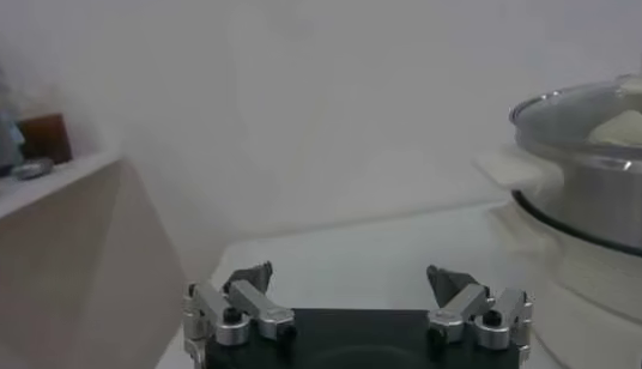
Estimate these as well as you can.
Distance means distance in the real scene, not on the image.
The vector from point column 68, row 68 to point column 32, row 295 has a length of 49 cm.
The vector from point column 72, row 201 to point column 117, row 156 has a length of 15 cm.
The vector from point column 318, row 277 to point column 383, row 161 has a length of 23 cm.
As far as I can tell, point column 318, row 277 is 57 cm from the camera.
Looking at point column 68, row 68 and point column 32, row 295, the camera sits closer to point column 68, row 68.
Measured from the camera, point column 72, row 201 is 76 cm away.
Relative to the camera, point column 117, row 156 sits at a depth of 71 cm.
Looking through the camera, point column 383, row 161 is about 68 cm away.
